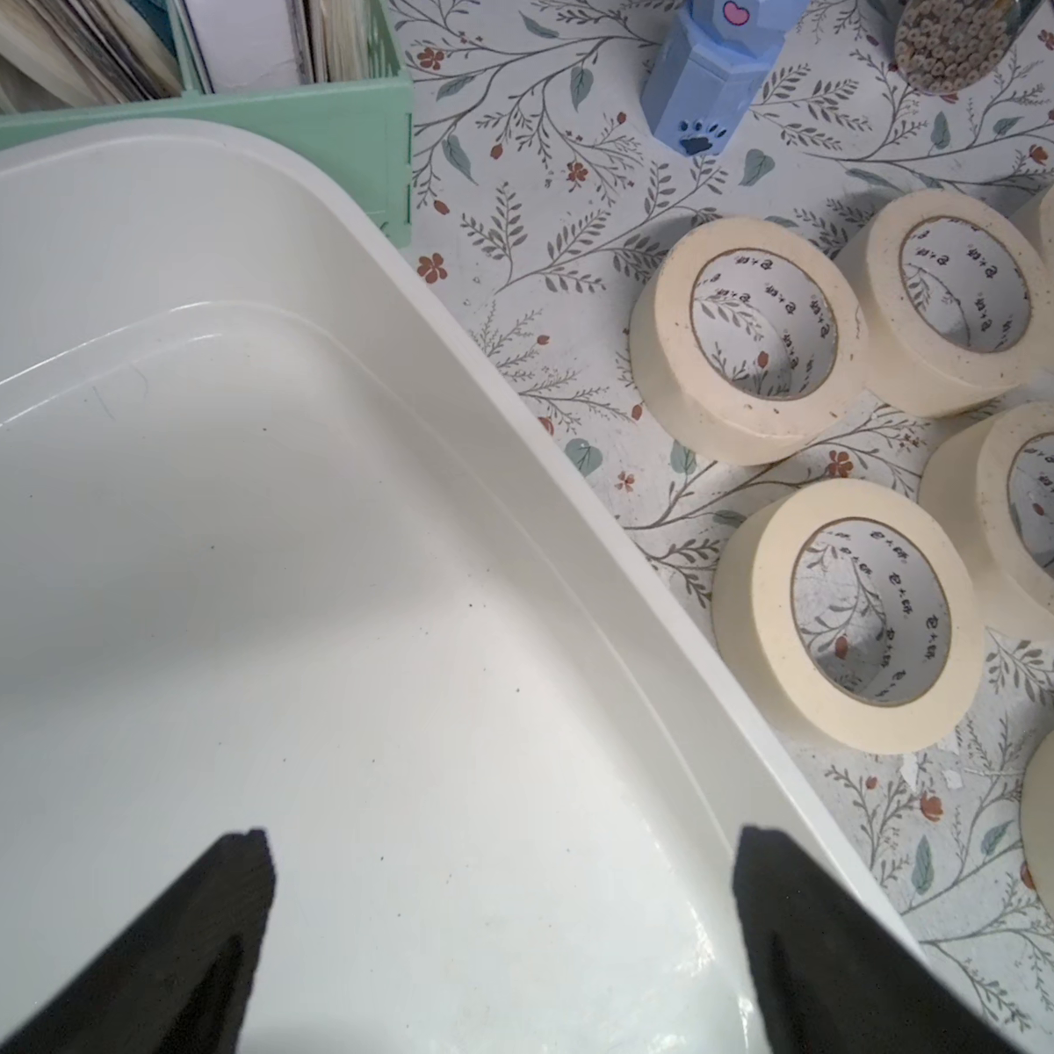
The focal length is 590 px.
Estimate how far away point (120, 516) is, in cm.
25.9
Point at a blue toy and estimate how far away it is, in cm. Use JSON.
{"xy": [721, 49], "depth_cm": 31.0}
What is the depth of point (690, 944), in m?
0.252
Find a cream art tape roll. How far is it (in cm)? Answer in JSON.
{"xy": [745, 316], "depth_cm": 33.9}
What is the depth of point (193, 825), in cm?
23.6
